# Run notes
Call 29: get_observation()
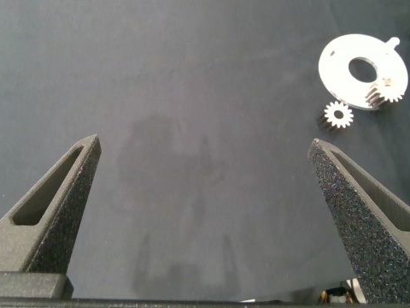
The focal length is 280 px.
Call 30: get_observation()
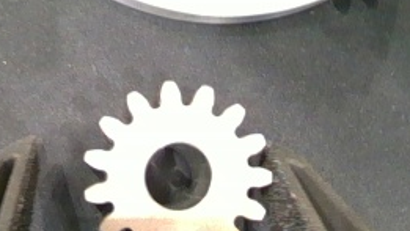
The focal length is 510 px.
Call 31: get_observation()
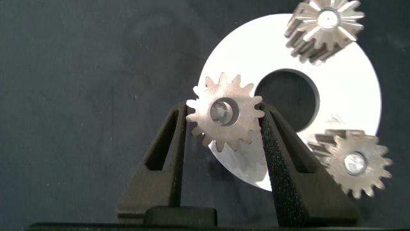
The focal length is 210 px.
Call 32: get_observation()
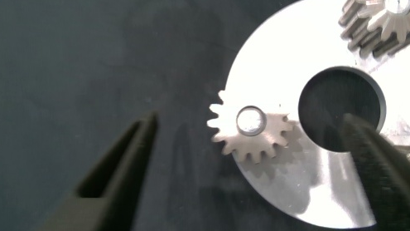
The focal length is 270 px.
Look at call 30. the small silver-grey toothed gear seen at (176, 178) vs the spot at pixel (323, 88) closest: the small silver-grey toothed gear seen at (176, 178)
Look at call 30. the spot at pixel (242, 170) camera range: 11.6 centimeters
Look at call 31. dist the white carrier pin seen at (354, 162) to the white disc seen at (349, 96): 5.5 centimeters
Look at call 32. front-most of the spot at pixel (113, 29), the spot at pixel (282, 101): the spot at pixel (282, 101)
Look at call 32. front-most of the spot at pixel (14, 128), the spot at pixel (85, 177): the spot at pixel (85, 177)
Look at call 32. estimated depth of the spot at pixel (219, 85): 17.6 centimeters
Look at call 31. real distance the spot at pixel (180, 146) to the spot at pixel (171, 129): 1.4 centimeters
